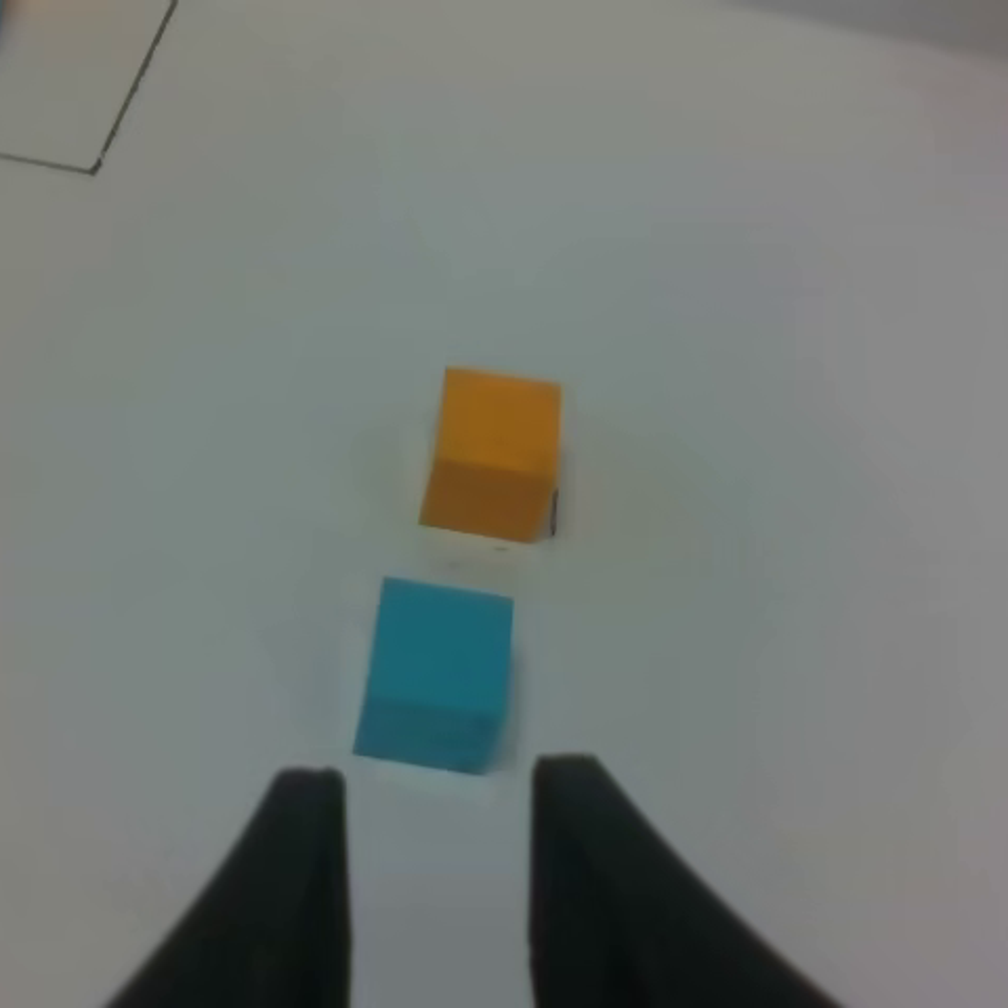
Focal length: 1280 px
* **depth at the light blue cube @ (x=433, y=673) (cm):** 36
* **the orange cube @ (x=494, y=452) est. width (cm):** 4
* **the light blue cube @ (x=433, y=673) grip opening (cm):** 4
